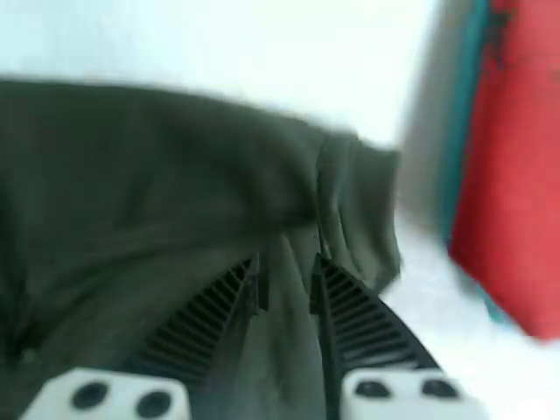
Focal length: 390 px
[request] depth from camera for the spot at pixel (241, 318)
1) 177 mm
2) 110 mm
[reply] 2
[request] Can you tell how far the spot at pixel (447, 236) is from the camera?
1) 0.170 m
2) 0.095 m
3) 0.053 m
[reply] 1
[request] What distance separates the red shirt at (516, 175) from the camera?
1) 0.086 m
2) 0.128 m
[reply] 2
